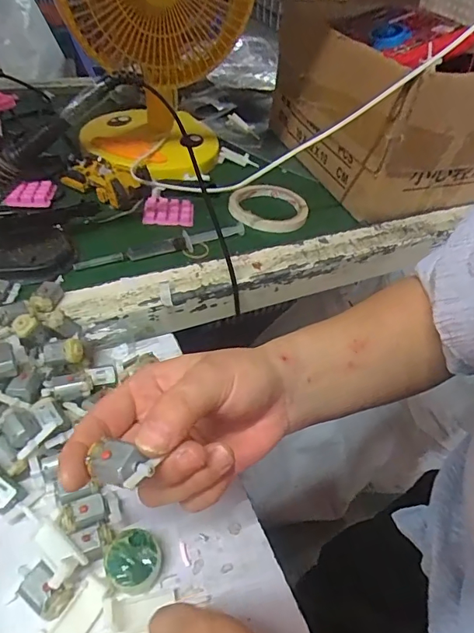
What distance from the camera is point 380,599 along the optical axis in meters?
0.36

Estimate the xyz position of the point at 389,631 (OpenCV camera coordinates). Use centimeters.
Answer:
(11.1, 22.9, 33.7)

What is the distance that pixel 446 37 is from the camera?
58.5 centimetres

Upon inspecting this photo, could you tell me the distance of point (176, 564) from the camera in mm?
293

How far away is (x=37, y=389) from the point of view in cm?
34.9

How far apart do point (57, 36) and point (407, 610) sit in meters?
2.20

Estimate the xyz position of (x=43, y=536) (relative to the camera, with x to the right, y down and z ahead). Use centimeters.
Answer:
(-11.8, 13.5, 28.3)

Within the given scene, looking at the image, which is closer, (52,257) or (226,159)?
(52,257)

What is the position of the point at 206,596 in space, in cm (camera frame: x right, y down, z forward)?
(-1.9, 17.1, 28.3)

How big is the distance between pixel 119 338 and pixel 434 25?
1.921 feet

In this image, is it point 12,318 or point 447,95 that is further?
point 447,95

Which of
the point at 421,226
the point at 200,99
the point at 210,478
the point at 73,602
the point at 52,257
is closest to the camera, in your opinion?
the point at 210,478

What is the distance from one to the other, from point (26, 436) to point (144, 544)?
0.11 m

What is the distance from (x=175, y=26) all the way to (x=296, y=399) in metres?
0.44

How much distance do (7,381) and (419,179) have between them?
502 mm

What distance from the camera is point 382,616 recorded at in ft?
1.14

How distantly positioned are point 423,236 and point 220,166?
29.9 centimetres

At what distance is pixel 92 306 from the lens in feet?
1.40

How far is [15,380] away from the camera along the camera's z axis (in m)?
0.34

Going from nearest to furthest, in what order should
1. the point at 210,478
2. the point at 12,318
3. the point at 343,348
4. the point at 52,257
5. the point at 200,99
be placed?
the point at 210,478
the point at 343,348
the point at 12,318
the point at 52,257
the point at 200,99

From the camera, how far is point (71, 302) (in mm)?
425

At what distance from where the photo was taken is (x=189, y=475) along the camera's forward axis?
21.9 cm

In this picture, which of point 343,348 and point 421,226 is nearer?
point 343,348
